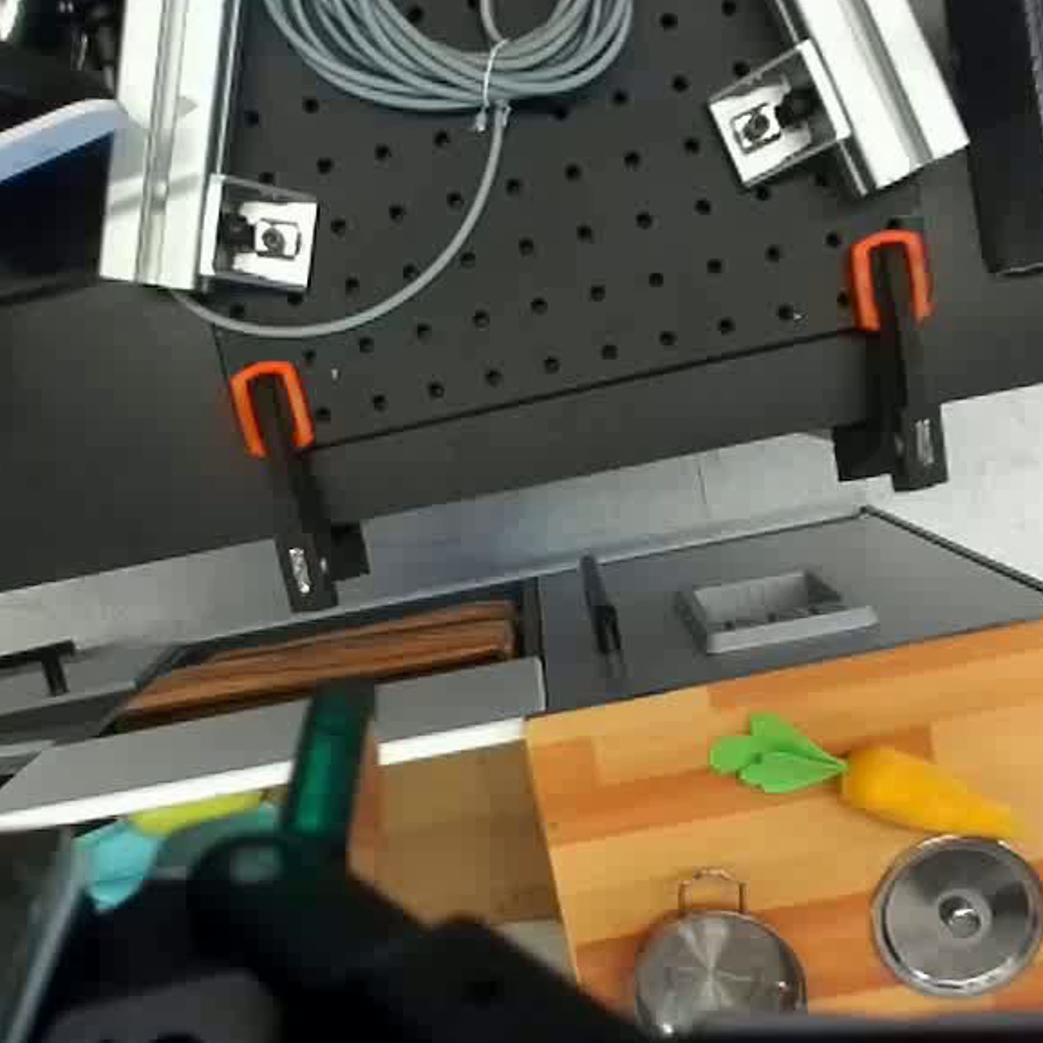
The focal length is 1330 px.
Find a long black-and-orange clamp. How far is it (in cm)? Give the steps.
Position in the image: (884, 447)
Edges: (872, 235), (893, 487)
Apparent size = √((893 - 872)² + (487 - 235)²) = 253 px
Actual size ≈ 10.4 cm
Depth = focal length × actual size / apparent size = 1330 × 10.4 / 253 = 54.7 cm
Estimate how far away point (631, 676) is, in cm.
78.6
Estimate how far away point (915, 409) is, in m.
0.544
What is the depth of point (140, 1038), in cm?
11.2
